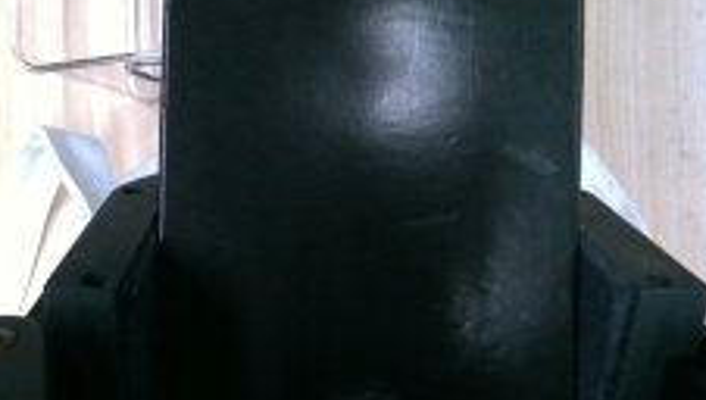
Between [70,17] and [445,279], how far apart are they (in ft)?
0.937

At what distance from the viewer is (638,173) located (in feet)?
0.847

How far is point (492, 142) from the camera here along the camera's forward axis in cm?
7.9

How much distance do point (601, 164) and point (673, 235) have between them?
0.045 metres

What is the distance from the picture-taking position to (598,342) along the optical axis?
78 millimetres

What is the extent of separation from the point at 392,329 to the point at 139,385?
30 millimetres

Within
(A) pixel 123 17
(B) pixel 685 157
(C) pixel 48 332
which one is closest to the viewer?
(C) pixel 48 332

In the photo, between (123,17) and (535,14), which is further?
(123,17)

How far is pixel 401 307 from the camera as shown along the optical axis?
0.081 m

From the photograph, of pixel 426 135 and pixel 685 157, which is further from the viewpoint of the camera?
pixel 685 157

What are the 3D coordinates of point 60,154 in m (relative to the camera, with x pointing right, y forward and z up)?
(-0.105, 0.236, 0.016)

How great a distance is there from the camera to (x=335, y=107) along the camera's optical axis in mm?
79

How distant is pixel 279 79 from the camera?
78mm

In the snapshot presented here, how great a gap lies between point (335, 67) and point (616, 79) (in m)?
0.209

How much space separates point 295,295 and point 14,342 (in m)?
0.031

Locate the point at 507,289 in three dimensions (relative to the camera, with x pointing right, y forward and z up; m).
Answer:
(0.018, 0.081, -0.011)

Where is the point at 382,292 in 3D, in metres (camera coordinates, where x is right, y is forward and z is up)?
(0.003, 0.081, -0.011)

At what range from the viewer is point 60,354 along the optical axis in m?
0.071

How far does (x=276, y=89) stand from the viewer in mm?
78

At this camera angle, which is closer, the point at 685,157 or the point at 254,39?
the point at 254,39

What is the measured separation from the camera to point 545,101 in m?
0.079

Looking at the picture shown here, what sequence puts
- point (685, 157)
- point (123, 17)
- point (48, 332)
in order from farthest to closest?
point (123, 17) → point (685, 157) → point (48, 332)

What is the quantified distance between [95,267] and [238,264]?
0.054 ft
